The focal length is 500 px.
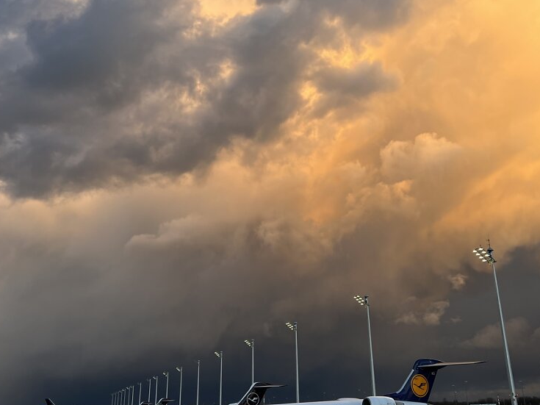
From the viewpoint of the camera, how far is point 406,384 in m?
35.9

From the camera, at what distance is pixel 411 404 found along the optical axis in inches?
1363

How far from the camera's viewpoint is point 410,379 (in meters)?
36.0

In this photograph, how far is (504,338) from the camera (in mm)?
35409

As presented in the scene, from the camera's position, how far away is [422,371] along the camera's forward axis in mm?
36521

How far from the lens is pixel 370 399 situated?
1272 inches

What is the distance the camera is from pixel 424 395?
36.1m

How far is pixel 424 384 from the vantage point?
36.3m

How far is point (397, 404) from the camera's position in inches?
1303
